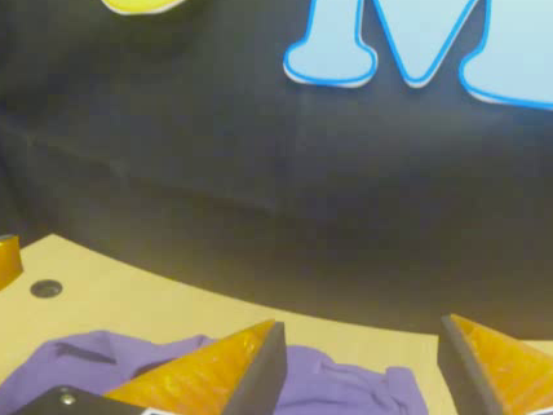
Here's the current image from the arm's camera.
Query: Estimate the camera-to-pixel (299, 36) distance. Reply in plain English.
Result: Looks like 42.2cm.
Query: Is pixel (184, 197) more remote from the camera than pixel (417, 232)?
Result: yes
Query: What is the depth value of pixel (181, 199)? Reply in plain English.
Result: Pixel (181, 199) sits about 56.0cm away.
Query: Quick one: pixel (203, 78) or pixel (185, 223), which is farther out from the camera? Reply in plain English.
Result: Pixel (185, 223).
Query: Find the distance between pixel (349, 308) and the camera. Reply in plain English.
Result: Roughly 51.5cm from the viewpoint.
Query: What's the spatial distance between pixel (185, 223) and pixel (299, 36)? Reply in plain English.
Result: Close to 31.9cm.
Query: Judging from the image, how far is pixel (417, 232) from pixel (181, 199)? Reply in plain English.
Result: Close to 31.3cm.
